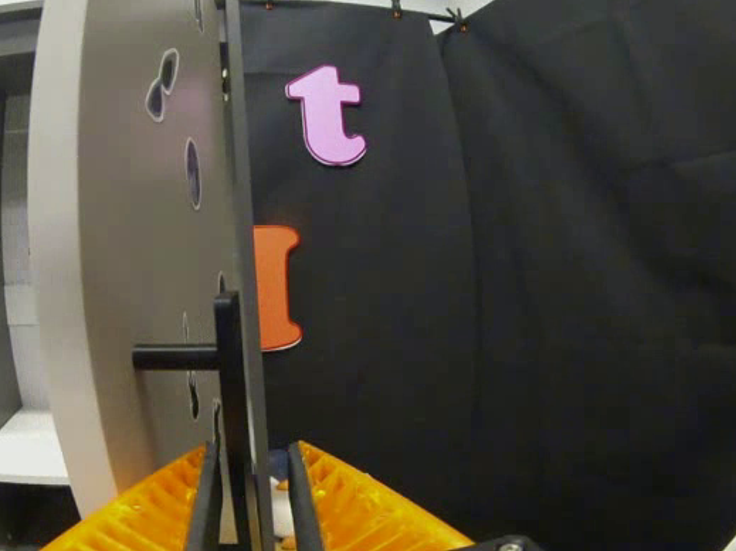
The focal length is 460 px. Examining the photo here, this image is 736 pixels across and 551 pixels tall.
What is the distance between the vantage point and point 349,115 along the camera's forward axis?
1051mm

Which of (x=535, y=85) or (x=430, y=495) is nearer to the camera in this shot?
(x=535, y=85)

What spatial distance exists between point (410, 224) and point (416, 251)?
7.4 cm

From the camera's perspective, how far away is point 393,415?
108.1cm

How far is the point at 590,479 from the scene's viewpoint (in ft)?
2.878

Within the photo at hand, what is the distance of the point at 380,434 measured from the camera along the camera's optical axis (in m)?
1.071

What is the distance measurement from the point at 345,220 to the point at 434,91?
18.94 inches

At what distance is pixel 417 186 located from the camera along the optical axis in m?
1.107

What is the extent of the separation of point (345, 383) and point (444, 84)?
907 mm

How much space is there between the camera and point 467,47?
44.05 inches

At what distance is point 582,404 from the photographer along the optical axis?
36.73 inches

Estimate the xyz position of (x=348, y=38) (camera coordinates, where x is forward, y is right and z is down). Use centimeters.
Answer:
(105.9, -1.8, -69.6)

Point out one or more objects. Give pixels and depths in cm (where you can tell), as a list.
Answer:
- dark vertical handle (233, 391)
- pale shelf (26, 449): 41.4 cm

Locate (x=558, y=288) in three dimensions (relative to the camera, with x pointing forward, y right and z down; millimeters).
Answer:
(1000, 437, 36)

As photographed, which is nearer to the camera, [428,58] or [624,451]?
[624,451]

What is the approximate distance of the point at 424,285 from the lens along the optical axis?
110.8cm

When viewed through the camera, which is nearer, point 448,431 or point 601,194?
point 601,194

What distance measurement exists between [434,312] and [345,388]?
295mm
